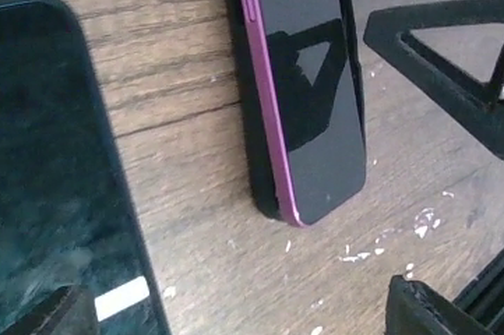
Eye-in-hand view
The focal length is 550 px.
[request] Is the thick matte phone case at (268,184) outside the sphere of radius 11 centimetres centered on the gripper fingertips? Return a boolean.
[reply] true
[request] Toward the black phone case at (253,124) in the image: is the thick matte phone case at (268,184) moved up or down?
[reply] up
